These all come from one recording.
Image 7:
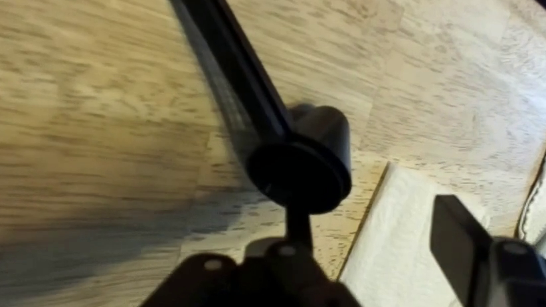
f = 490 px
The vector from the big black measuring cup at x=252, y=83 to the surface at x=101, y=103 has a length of 4.2 centimeters.
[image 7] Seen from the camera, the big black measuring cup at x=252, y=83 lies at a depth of 14.4 centimeters.
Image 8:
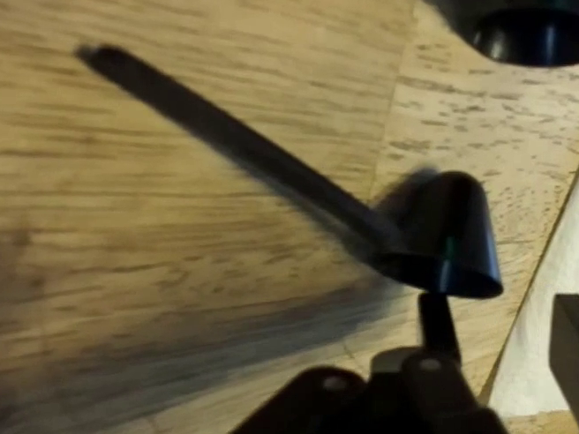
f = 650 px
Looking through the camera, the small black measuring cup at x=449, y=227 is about 15.5 centimeters away.
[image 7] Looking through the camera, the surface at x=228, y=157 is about 16.5 centimeters away.
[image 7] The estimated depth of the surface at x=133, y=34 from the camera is 13.0 centimeters.
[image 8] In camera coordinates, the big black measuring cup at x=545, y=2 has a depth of 14.0 centimeters.
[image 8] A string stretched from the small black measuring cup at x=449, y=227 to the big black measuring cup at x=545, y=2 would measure 5.5 centimeters.
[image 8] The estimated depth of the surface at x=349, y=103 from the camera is 14.6 centimeters.
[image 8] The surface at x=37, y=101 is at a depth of 10.9 centimeters.
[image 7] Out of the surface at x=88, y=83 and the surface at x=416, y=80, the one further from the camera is the surface at x=416, y=80.
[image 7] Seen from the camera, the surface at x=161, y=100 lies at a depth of 14.2 centimeters.
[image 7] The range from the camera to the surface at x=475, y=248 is 13.2 centimeters.
